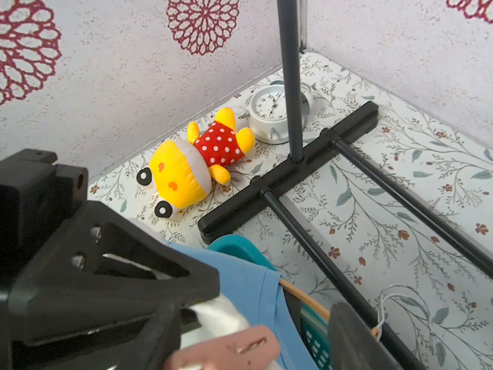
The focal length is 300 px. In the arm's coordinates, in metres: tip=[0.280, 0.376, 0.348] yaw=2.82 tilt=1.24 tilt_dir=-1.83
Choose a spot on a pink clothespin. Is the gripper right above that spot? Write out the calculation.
Pink clothespin: at (234, 357)
Going straight down, the gripper lands at: (270, 349)
Gap right in the picture ≈ -0.013 m
Gap up in the picture ≈ -0.004 m
Picture right, in the arm's axes = (cos(yaw), sin(yaw)) = (cos(2.82), sin(2.82)) = (-0.949, 0.316)
Picture up, in the arm's axes = (-sin(yaw), cos(yaw)) = (-0.316, -0.949)
Move = gap right · picture right + gap up · picture up = -0.013 · (-0.949, 0.316) + (-0.004) · (-0.316, -0.949) = (0.014, 0.000) m
Goal = tip + move = (0.280, 0.376) + (0.014, 0.000) = (0.294, 0.376) m
Distance to move = √(0.014² + 0.000²) = 0.014 m
Lined up (within 0.02 m)? 0.014 < 0.02, so yes
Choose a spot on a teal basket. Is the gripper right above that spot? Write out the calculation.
Teal basket: at (231, 244)
Going straight down, the gripper lands at: (270, 349)
Gap right in the picture ≈ -0.069 m
Gap up in the picture ≈ 0.145 m
Picture right, in the arm's axes = (cos(yaw), sin(yaw)) = (cos(2.82), sin(2.82)) = (-0.949, 0.316)
Picture up, in the arm's axes = (-sin(yaw), cos(yaw)) = (-0.316, -0.949)
Move = gap right · picture right + gap up · picture up = -0.069 · (-0.949, 0.316) + 0.145 · (-0.316, -0.949) = (0.020, -0.159) m
Goal = tip + move = (0.280, 0.376) + (0.020, -0.159) = (0.300, 0.217) m
Distance to move = √(0.020² + (-0.159)²) = 0.160 m
Lined up (within 0.02 m)? 0.160 ≥ 0.02, so no
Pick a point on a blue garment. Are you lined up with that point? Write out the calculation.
Blue garment: at (251, 287)
Going straight down, the gripper lands at: (270, 349)
Gap right in the picture ≈ -0.039 m
Gap up in the picture ≈ 0.088 m
Picture right, in the arm's axes = (cos(yaw), sin(yaw)) = (cos(2.82), sin(2.82)) = (-0.949, 0.316)
Picture up, in the arm's axes = (-sin(yaw), cos(yaw)) = (-0.316, -0.949)
Move = gap right · picture right + gap up · picture up = -0.039 · (-0.949, 0.316) + 0.088 · (-0.316, -0.949) = (0.009, -0.096) m
Goal = tip + move = (0.280, 0.376) + (0.009, -0.096) = (0.289, 0.280) m
Distance to move = √(0.009² + (-0.096)²) = 0.096 m
Lined up (within 0.02 m)? 0.096 ≥ 0.02, so no
